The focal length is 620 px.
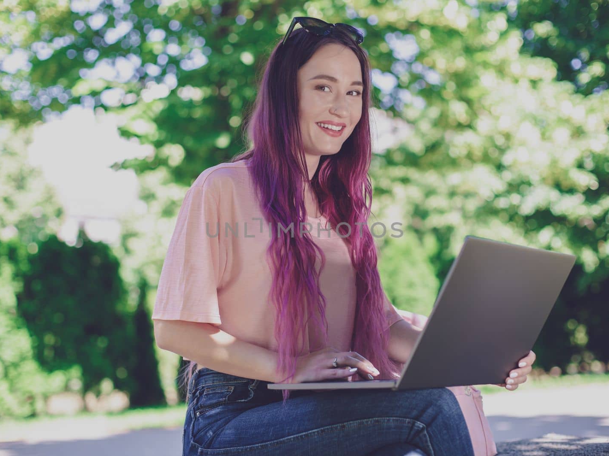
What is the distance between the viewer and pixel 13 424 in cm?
745

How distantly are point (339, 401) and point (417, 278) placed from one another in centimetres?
954

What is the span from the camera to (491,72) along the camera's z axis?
315 inches

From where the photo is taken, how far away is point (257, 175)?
1902mm

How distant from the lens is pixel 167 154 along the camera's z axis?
6.50 metres

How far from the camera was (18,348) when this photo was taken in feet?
26.1

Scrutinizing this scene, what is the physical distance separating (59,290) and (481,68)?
6.29 m

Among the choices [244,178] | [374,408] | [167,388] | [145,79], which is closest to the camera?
[374,408]

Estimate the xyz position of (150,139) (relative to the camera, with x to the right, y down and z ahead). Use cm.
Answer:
(-157, -91, 633)

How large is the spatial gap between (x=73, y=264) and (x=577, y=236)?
23.5 ft

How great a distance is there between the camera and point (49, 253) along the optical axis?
848 centimetres

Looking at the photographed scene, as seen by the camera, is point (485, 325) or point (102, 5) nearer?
point (485, 325)

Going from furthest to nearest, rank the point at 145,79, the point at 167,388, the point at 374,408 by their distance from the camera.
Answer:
the point at 167,388, the point at 145,79, the point at 374,408

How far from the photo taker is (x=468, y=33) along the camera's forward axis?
743cm

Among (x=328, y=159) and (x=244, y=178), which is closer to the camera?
(x=244, y=178)

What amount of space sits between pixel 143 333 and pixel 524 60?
6.54 metres

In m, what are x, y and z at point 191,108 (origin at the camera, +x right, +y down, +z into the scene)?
(-1.18, -1.24, 6.48)

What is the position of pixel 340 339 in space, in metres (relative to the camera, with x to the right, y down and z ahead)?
(0.11, 0.35, 1.96)

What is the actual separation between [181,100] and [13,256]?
352cm

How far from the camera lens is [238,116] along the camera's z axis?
6.64 metres

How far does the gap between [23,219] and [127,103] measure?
109 ft

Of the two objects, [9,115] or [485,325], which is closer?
[485,325]

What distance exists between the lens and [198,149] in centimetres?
656
